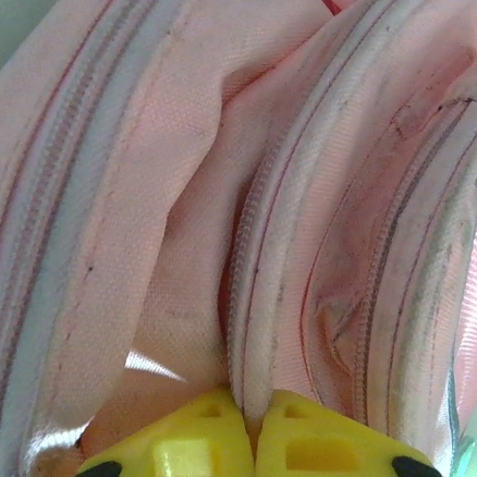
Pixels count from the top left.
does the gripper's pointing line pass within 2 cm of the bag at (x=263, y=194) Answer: no
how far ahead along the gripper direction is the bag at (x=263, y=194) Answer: 1.2 cm
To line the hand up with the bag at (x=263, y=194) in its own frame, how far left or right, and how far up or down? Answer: right: 0.1 cm, then up: 4.6 cm
